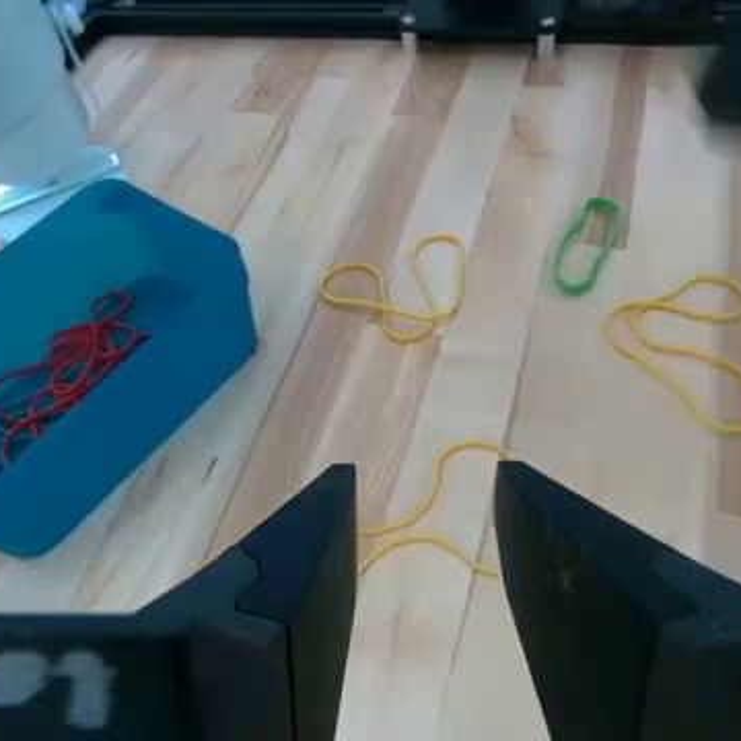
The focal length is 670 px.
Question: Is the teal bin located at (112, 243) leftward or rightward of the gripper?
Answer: left

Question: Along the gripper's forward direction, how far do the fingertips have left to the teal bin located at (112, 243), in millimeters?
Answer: 303

